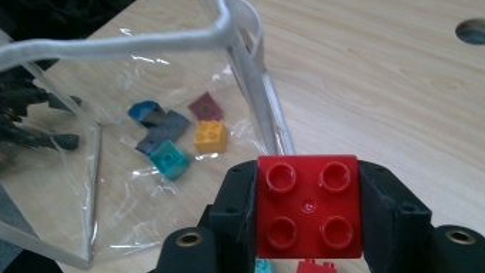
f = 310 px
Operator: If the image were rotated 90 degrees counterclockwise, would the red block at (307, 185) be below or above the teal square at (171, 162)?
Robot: above
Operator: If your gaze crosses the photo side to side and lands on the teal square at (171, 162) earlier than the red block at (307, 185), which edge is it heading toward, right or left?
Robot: right
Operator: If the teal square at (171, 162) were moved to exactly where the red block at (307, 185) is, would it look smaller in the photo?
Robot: no
